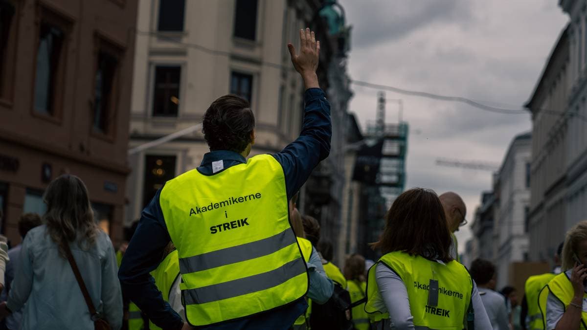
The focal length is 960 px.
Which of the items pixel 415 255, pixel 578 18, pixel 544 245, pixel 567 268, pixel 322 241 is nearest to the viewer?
pixel 415 255

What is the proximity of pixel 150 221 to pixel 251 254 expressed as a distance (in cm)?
44

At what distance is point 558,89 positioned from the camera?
58250 mm

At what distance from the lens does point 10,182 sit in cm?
1948

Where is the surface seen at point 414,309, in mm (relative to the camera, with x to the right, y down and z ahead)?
(587, 702, 4633)

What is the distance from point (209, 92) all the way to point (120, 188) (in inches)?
478

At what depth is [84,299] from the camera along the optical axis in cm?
607

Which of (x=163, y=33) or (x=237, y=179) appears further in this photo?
(x=163, y=33)

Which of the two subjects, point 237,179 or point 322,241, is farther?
point 322,241

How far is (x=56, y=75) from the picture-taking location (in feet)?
72.2

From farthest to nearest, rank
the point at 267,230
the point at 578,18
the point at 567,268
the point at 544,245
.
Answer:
the point at 544,245
the point at 578,18
the point at 567,268
the point at 267,230

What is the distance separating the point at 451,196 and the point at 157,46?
3251 cm

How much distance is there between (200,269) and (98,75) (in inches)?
839

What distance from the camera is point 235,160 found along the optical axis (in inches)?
155

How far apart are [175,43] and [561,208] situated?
2713cm

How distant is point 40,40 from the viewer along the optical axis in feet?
70.2

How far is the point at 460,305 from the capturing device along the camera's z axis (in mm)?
4758

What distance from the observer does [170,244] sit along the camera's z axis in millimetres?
6348

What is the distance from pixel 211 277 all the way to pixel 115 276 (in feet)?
8.78

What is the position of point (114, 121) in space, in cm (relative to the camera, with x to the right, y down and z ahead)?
(-474, -114, 2528)

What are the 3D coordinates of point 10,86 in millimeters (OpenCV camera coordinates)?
(-5851, -1628, 19766)

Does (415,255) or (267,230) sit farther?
(415,255)

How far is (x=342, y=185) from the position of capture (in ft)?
240
